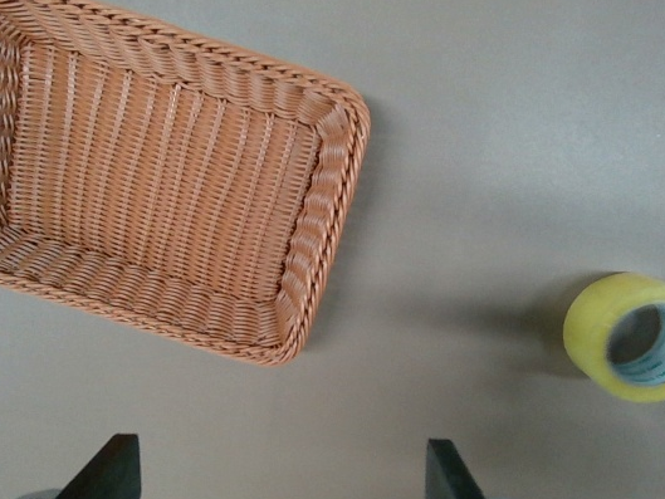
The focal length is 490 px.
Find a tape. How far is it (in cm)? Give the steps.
Location: (595, 332)
Edge pixels: (624, 398), (654, 278)
Span in pixels = √((654 − 624)² + (398 − 278)²) = 124 px
Physical span ≈ 11.4 cm
Distance = focal length × physical span ÷ span in pixels = 490 × 11.4 ÷ 124 = 45.0 cm
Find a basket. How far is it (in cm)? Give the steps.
Location: (336, 162)
Edge pixels: (78, 307), (167, 24)
Span in pixels = √((167 − 78)² + (307 − 24)²) = 297 px
Physical span ≈ 24.7 cm
Distance = focal length × physical span ÷ span in pixels = 490 × 24.7 ÷ 297 = 40.8 cm
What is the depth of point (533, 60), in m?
0.416
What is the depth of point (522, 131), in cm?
43.1
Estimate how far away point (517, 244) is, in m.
0.458
